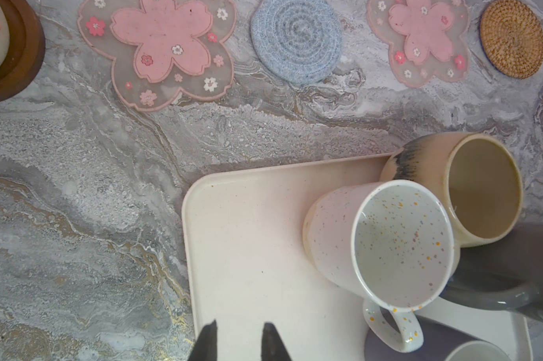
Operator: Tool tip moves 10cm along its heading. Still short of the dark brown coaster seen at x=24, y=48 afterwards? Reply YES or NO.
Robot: YES
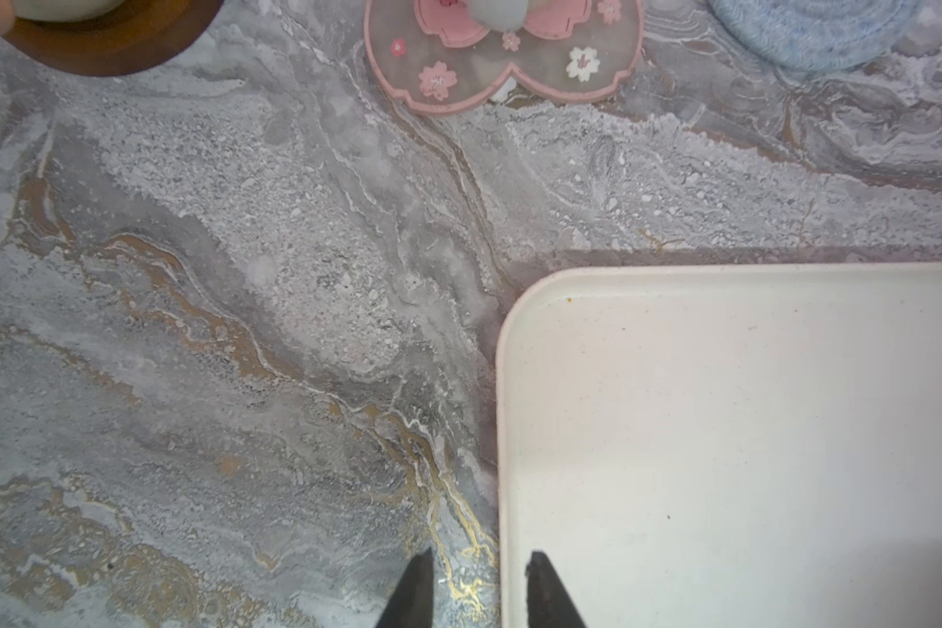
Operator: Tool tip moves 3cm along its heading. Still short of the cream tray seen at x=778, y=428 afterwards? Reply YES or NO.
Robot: YES
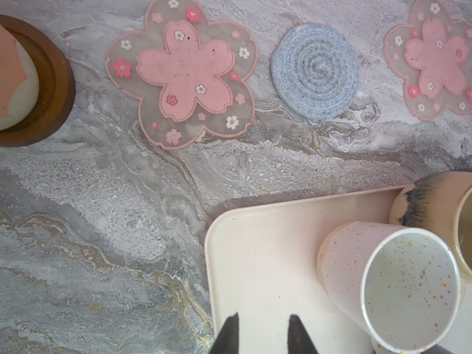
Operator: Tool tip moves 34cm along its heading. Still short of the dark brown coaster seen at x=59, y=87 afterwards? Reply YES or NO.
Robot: NO
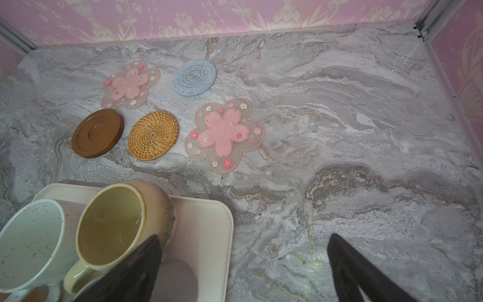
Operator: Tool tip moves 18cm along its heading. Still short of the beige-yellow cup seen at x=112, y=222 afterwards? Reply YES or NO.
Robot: NO
